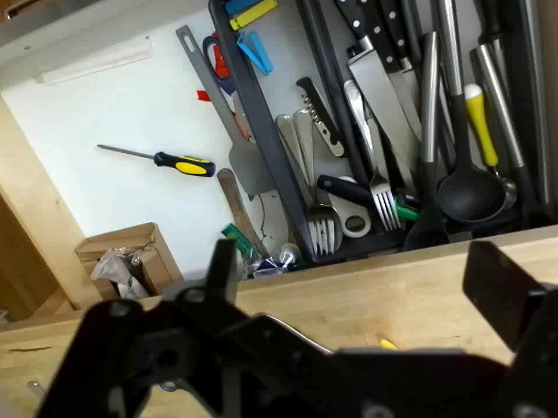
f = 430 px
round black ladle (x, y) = [472, 194]
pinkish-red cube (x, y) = not in frame
